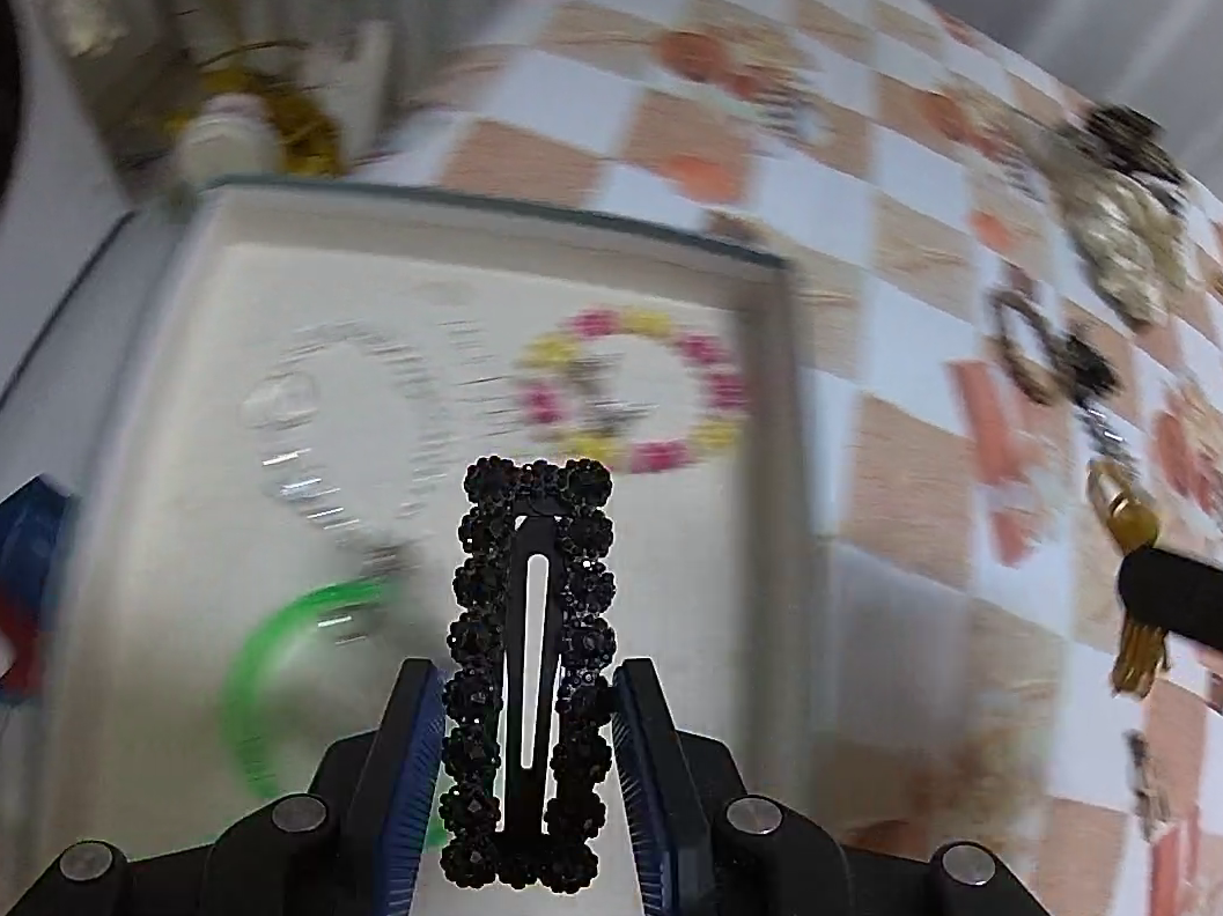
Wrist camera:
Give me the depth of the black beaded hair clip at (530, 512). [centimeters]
13.3 cm
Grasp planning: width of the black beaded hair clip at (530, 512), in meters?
0.026 m
